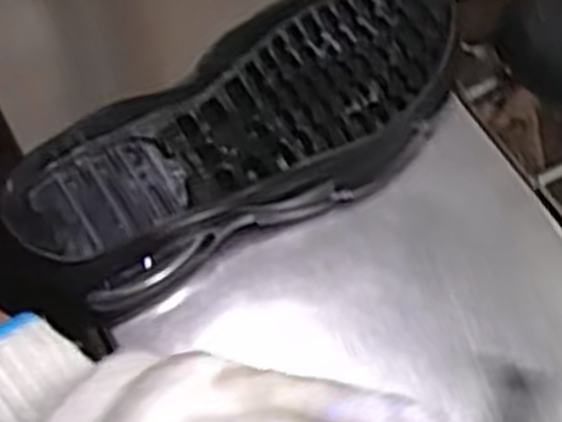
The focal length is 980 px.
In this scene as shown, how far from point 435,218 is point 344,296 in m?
0.067

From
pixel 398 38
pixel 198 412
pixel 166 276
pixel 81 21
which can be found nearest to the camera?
pixel 198 412

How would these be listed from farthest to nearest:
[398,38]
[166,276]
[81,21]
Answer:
[81,21] → [398,38] → [166,276]

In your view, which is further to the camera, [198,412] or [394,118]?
[394,118]

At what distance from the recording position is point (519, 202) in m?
0.535

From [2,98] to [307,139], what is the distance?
0.183 metres

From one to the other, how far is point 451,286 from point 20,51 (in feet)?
0.968

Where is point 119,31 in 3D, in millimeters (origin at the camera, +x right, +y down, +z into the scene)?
(-123, -136, 734)

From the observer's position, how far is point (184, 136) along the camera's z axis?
529 mm

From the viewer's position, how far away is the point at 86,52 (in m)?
0.733

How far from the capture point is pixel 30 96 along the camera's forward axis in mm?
575

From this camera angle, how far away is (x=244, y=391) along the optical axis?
0.307 m

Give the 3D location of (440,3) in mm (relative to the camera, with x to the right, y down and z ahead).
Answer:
(90, -117, 548)

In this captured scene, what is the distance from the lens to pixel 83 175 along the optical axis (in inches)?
20.52

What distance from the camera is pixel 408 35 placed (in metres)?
0.558

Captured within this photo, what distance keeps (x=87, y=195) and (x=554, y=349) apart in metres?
0.252

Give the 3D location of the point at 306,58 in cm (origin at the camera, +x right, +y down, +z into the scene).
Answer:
(1.5, -8.9, 56.5)

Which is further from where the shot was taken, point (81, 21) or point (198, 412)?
point (81, 21)

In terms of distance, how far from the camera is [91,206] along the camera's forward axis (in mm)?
519

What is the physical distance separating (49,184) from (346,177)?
0.156m

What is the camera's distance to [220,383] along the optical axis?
314 mm

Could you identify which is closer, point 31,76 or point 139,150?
point 139,150
